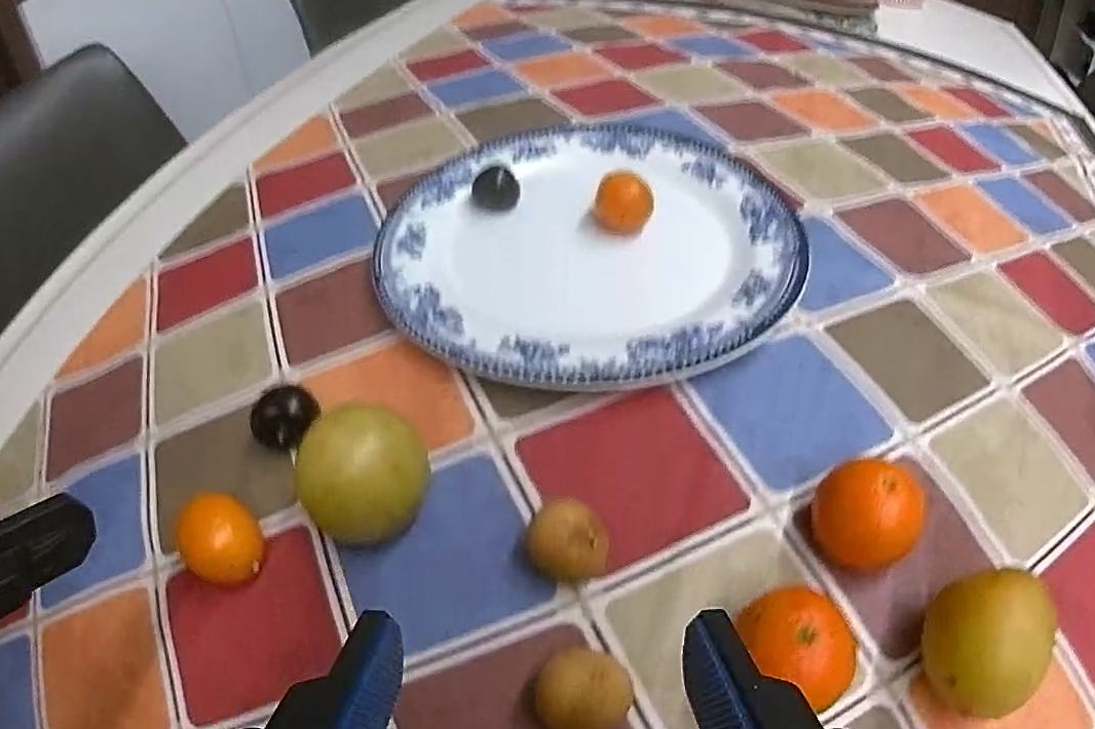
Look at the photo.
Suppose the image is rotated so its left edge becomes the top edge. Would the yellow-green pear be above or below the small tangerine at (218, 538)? below
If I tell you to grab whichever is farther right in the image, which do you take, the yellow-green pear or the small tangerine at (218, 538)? the yellow-green pear
